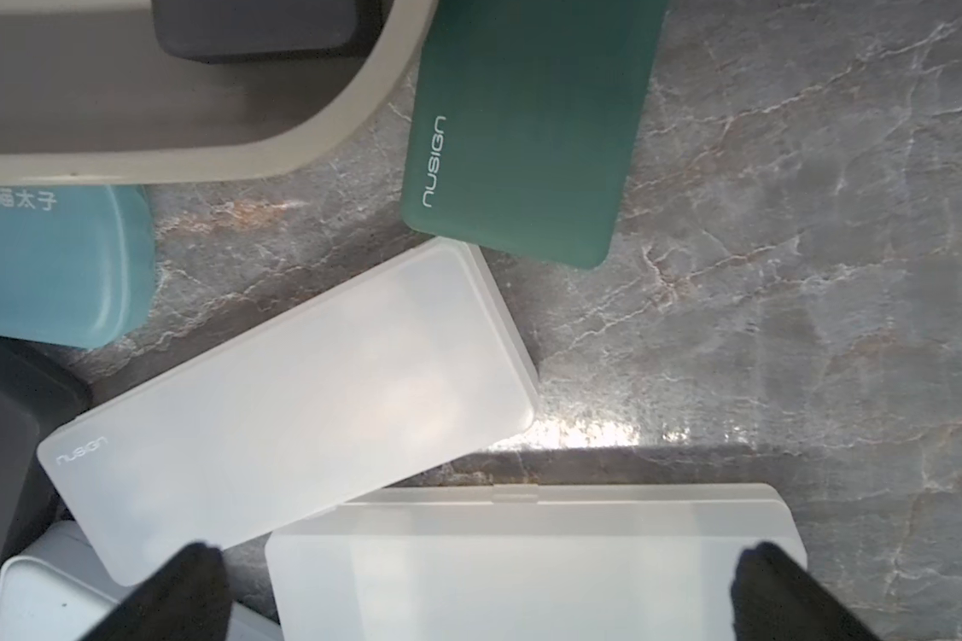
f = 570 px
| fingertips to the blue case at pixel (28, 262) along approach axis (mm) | 129 |
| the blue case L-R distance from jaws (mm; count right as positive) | -170 |
